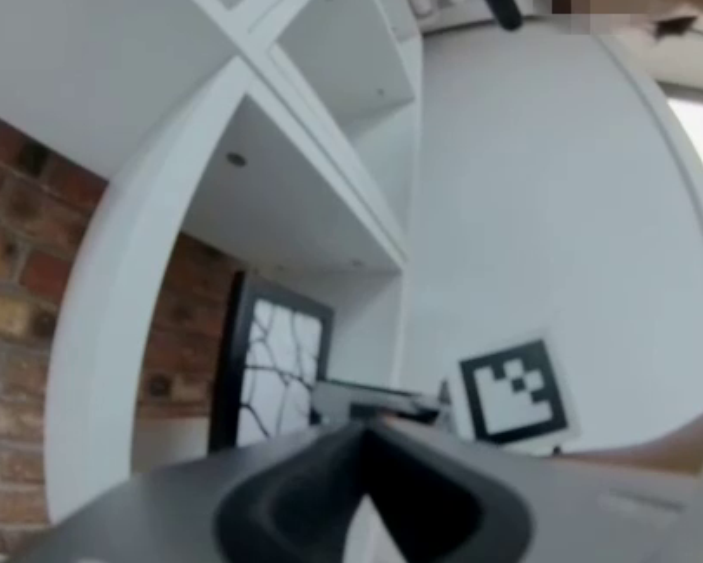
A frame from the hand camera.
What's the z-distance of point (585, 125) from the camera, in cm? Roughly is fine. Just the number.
58
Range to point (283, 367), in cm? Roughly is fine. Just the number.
19
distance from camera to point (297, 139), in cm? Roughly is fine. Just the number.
15
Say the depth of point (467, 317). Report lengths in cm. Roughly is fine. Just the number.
59
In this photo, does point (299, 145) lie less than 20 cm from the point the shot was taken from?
yes
